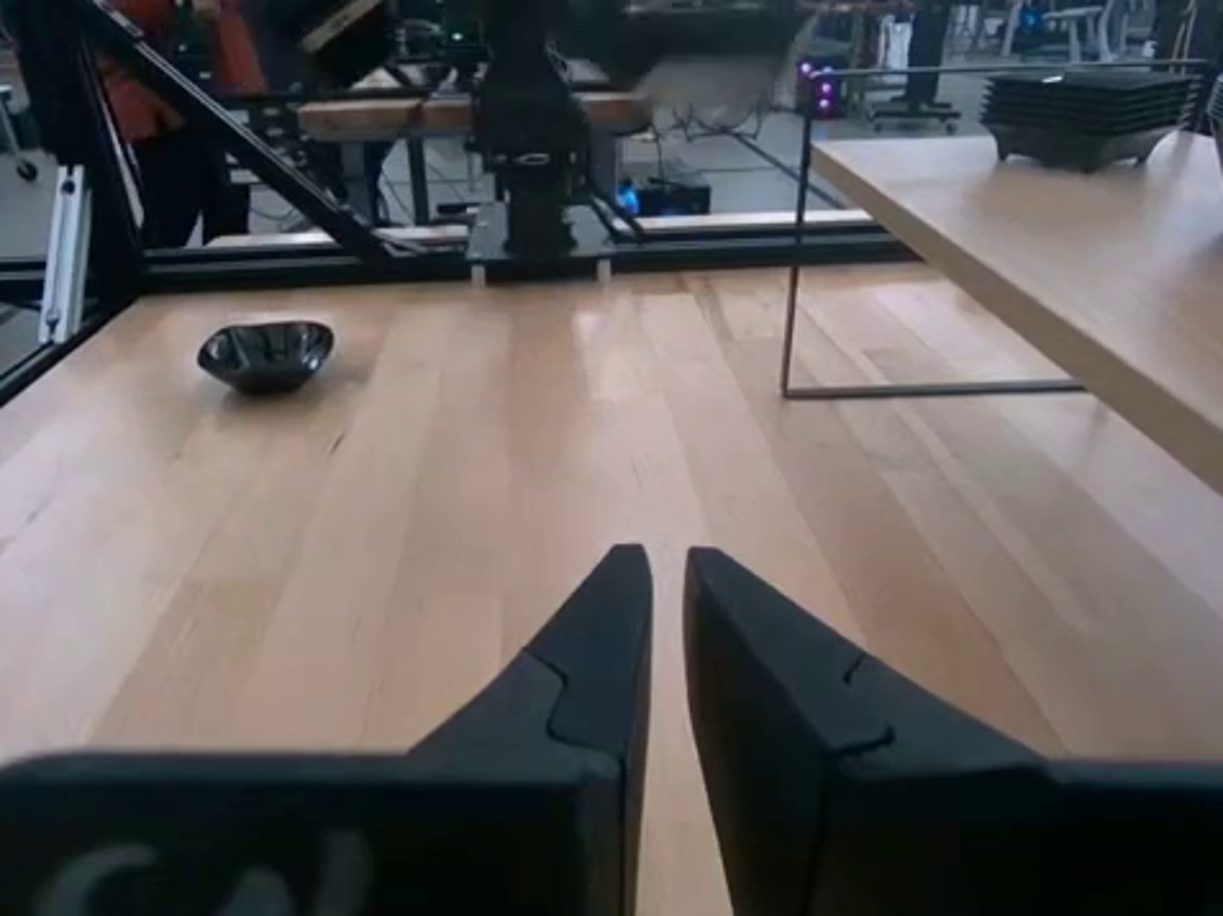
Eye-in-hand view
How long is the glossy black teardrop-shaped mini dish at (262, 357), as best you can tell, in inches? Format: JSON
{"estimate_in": 3.3}
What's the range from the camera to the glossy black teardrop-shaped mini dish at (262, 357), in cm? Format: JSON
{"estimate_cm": 56.8}
